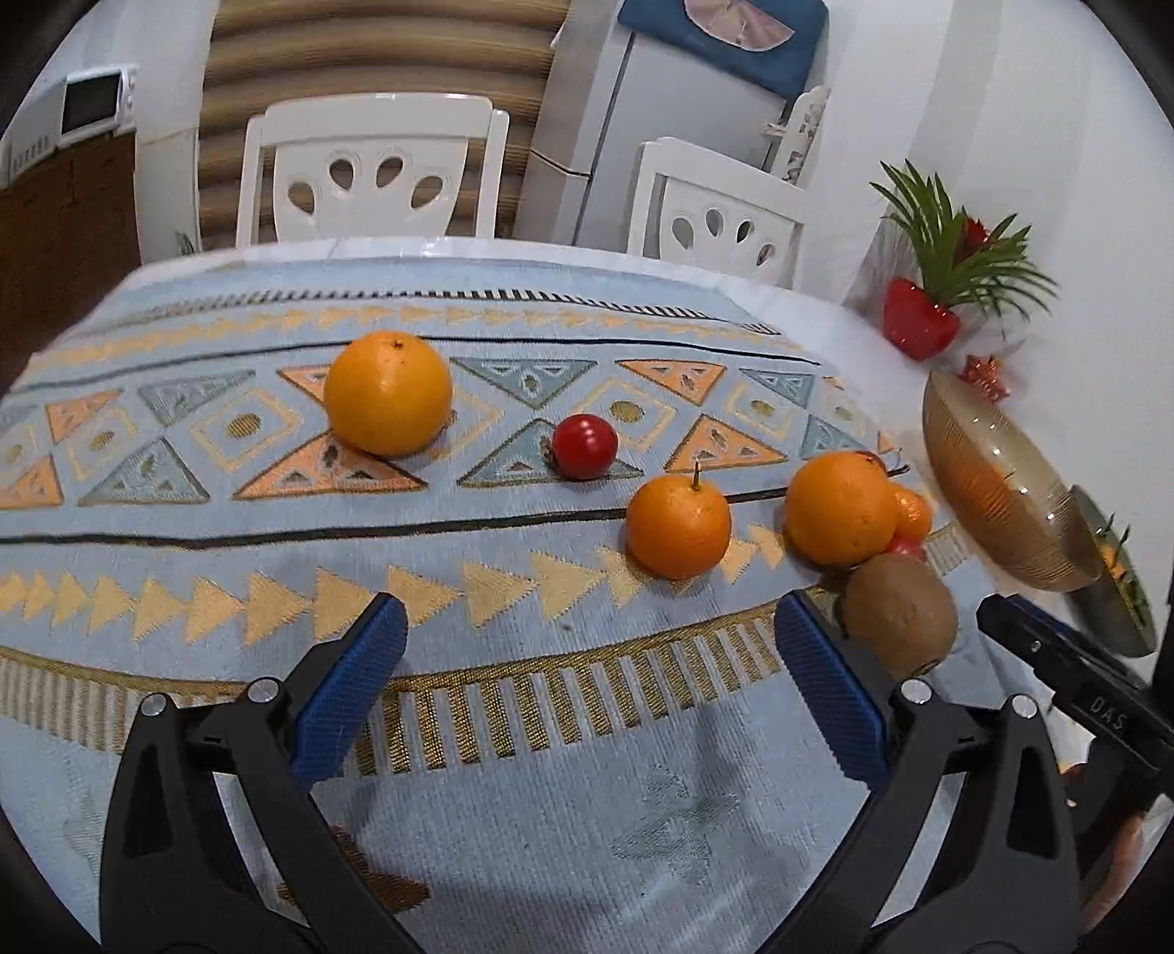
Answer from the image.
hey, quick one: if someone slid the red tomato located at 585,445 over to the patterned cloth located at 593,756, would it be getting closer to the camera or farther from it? Closer
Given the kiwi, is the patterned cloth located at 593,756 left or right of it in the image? Left
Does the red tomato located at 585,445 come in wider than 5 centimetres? No
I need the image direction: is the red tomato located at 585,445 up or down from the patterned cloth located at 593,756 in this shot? Up
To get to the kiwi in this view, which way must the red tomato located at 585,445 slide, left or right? Right
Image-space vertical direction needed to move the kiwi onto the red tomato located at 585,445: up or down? Up
